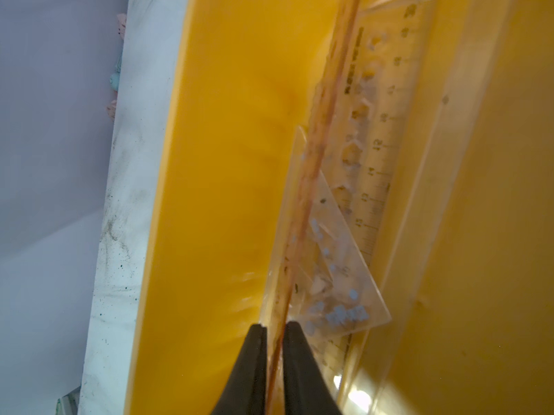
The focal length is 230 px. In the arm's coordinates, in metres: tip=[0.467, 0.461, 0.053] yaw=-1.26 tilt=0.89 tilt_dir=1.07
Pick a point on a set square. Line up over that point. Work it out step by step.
Set square: pixel (336, 269)
Spot straight below the gripper: (298, 323)
Offset right in the image ~ 0.020 m
Offset up in the image ~ 0.025 m
Image right, in the arm's axes = (cos(yaw), sin(yaw)) = (cos(-1.26), sin(-1.26)) = (0.306, -0.952)
Image up, in the arm's axes = (-sin(yaw), cos(yaw)) = (0.952, 0.306)
Move = offset right * image right + offset up * image up = 0.020 * (0.306, -0.952) + 0.025 * (0.952, 0.306) = (0.030, -0.011) m
Goal = tip + move = (0.467, 0.461) + (0.030, -0.011) = (0.497, 0.450) m
Length of the move = sqrt(0.030**2 + (-0.011)**2) = 0.032 m
Lined up to begin with (within 0.02 m)? 0.032 >= 0.02, so no
